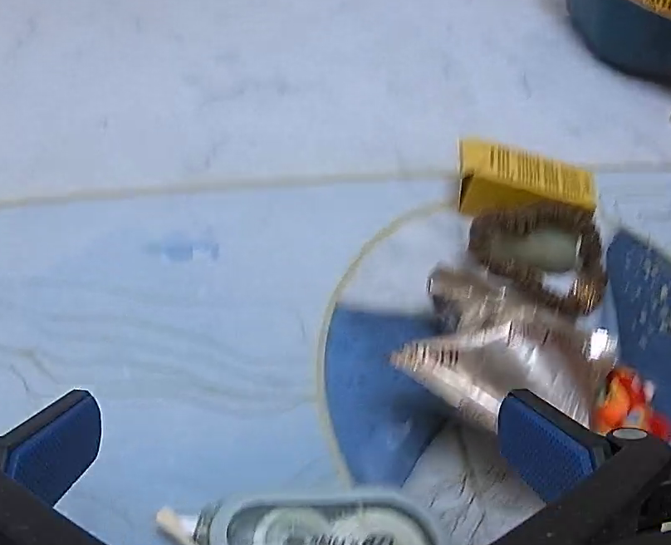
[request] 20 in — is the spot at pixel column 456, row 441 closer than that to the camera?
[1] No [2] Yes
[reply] 2
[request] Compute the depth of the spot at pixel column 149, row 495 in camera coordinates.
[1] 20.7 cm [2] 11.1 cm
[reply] 1
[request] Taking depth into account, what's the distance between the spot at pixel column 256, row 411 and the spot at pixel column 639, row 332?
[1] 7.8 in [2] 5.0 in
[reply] 1
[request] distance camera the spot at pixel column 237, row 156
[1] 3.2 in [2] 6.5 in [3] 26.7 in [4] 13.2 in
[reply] 4
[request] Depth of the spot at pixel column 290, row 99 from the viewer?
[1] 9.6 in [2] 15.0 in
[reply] 2
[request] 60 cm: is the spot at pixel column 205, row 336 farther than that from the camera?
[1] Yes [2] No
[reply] 2
